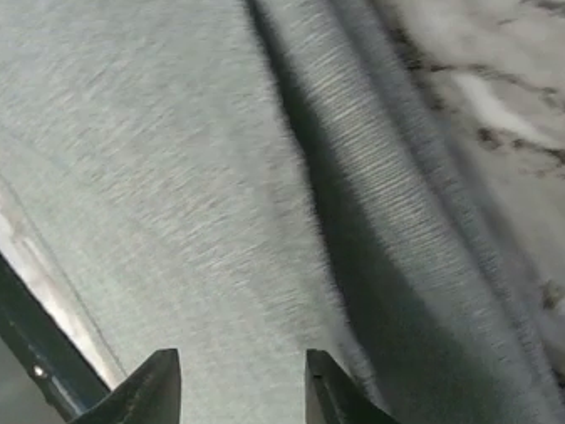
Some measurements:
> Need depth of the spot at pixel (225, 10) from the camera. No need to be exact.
Seen from the camera, the spot at pixel (225, 10) lies at a depth of 15 centimeters.
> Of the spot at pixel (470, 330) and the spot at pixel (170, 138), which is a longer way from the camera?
For the spot at pixel (470, 330) versus the spot at pixel (170, 138), the deeper object is the spot at pixel (170, 138).
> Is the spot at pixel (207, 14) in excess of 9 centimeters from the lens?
Yep.
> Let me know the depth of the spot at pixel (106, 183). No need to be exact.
The picture puts the spot at pixel (106, 183) at a depth of 24 centimeters.
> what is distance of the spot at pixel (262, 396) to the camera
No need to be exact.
From where the picture was taken, the spot at pixel (262, 396) is about 23 centimeters away.
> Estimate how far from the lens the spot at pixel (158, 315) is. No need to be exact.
The estimated depth of the spot at pixel (158, 315) from the camera is 27 centimeters.
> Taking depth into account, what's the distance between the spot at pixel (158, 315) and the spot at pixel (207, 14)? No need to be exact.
The real-world distance between the spot at pixel (158, 315) and the spot at pixel (207, 14) is approximately 14 centimeters.
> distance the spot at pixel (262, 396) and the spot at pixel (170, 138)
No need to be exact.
A straight line from the spot at pixel (262, 396) to the spot at pixel (170, 138) would be 10 centimeters long.
